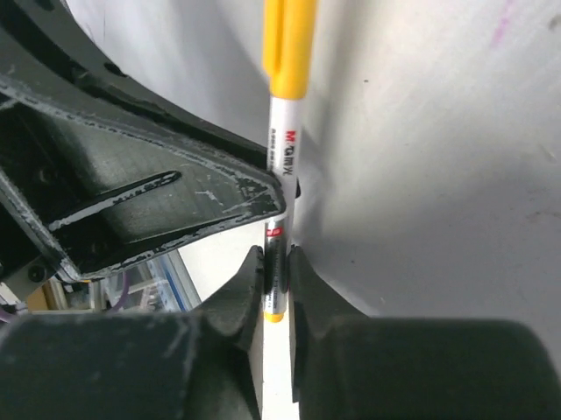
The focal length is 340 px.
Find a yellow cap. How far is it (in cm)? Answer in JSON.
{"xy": [289, 17], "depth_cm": 8.5}
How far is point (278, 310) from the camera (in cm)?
14.7
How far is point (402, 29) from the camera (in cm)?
9.1
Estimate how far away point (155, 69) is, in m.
0.233
